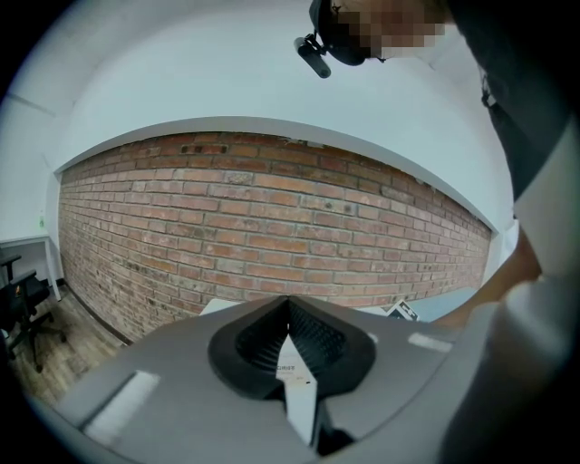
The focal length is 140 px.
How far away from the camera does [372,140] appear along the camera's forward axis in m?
0.363

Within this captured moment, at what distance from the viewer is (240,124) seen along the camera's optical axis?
1.213 ft

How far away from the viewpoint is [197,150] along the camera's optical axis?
17.66 inches

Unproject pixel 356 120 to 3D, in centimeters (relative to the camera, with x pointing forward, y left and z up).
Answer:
(35.1, -22.1, 36.8)

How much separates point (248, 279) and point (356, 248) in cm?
45.6

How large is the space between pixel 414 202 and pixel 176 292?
4.039ft

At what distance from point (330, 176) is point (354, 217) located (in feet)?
0.625

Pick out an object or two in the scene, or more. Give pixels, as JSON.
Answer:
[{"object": "white packet", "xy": [296, 390]}]

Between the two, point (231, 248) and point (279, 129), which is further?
point (231, 248)

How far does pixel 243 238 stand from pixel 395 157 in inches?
25.80

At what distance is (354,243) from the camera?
531 mm

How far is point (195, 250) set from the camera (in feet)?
1.589

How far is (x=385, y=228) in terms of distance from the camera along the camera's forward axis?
1.773ft

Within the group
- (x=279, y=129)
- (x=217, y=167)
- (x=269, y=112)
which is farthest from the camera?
(x=217, y=167)

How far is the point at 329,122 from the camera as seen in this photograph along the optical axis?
34.8 centimetres

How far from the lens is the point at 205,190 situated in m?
0.468

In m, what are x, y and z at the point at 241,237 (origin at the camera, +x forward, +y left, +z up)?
(0.495, 0.180, -0.024)

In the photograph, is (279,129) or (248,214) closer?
(279,129)
